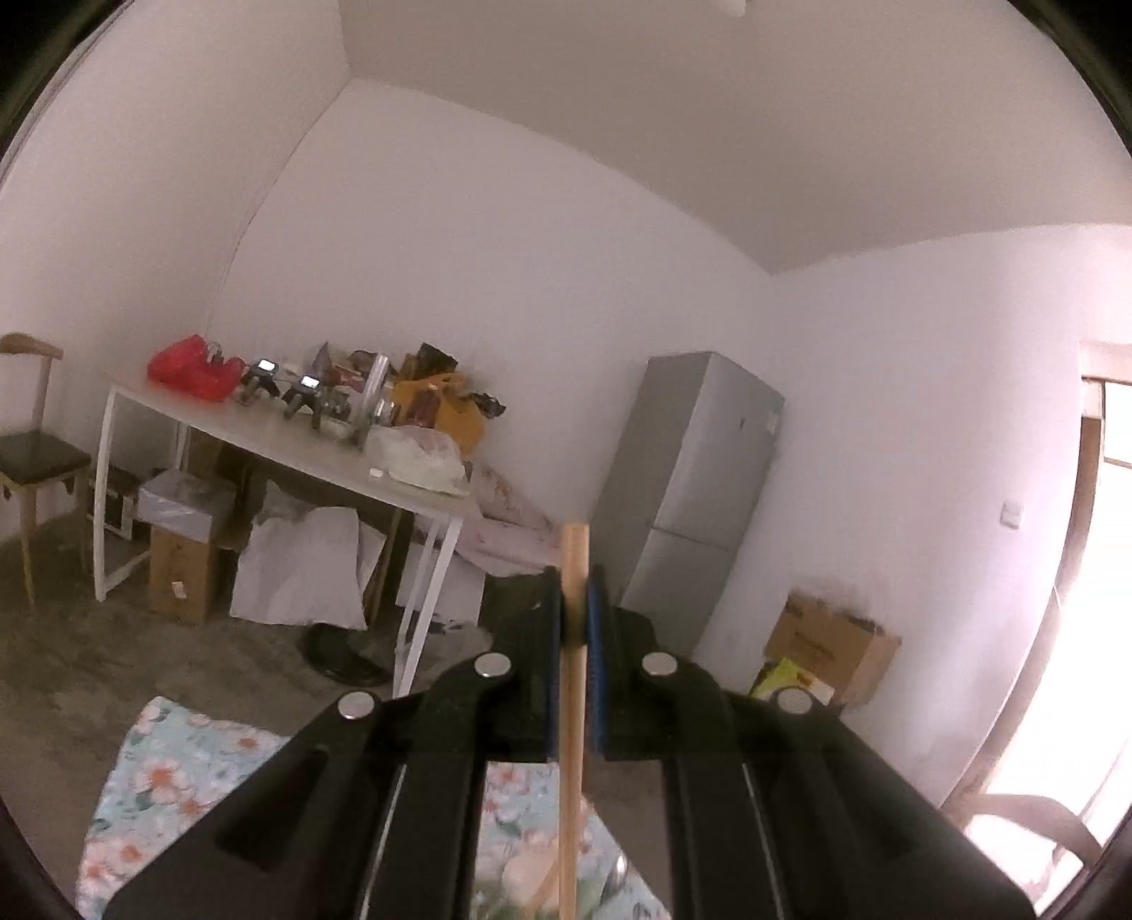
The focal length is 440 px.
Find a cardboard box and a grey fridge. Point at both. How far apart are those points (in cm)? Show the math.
Cardboard box: at (835, 637), depth ≈ 126.2 cm
Grey fridge: at (693, 487), depth ≈ 197.6 cm
Offset in the image plane ≈ 63.5 cm
Depth offset = 197.6 − 126.2 = 71.4 cm
Total distance = √(offset in the image plane² + depth offset²) = √(63.5² + 71.4²) = 95.6 cm
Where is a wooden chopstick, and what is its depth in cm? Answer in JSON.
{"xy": [573, 743], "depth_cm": 9.7}
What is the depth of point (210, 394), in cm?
89.3
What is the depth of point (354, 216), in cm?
181.3
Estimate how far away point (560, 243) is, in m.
2.170
